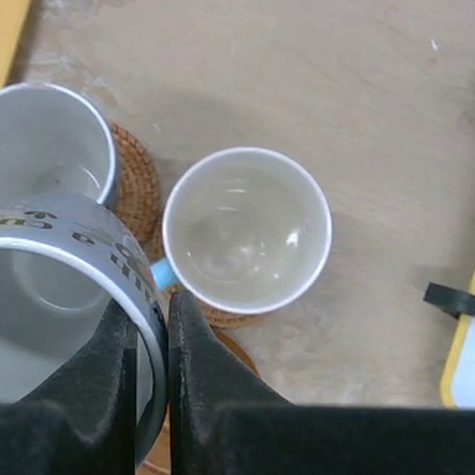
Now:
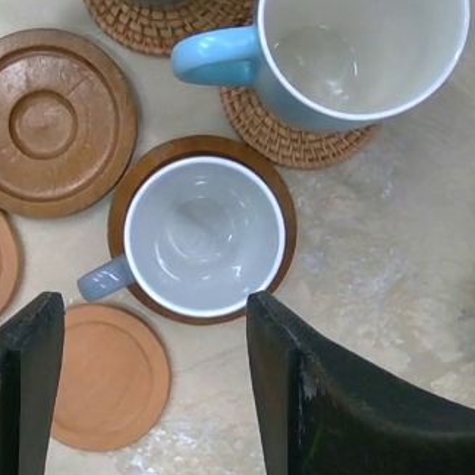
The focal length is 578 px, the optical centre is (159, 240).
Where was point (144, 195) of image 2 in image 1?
hidden
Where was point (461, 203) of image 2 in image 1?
[386, 306]
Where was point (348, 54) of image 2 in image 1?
[250, 223]
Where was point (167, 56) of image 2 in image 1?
hidden
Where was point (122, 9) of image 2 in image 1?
hidden
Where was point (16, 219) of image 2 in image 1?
hidden
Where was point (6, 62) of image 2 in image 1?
out of view
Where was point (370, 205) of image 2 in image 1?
[314, 335]
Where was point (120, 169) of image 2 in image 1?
hidden
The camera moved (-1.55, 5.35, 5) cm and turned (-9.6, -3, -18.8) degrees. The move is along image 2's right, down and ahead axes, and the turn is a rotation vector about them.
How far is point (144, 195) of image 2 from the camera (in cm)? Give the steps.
Same point in image 1: hidden, so can't triangulate
Depth by eye: about 25.0 cm
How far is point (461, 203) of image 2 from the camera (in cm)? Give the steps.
Same point in image 1: (386, 306)
Lens distortion: small
Without the rotation = (386, 306) rotated by (9.6, 3, 18.8) degrees = (399, 286)
Shift in y = 286 - 203 = 83 px
Pixels from centre = 286 - 240 = 46 px
Depth = (focal length * move down - pixels from centre * move ahead) / shift = (578 * 5.35 - 46 * 5) / 83 = (3092.3 - 230) / 83 = 2862.3 / 83 = 34.5 cm
